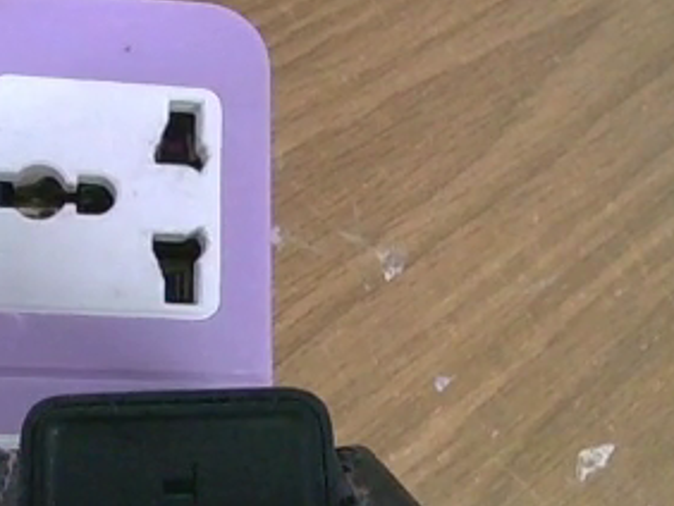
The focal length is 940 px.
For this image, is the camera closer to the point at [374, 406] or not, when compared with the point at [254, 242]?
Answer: No.
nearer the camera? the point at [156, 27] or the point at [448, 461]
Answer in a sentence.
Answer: Pretty sure it's the point at [156, 27].
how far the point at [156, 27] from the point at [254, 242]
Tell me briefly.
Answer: Estimated: 0.035 metres.
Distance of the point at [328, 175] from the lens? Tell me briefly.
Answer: Around 0.171 metres.
